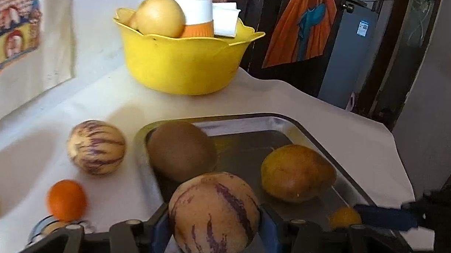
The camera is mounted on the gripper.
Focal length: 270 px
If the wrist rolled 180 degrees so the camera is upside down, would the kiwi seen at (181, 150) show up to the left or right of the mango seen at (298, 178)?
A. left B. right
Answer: B. right
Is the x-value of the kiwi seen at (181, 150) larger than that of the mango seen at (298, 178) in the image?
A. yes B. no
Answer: B. no
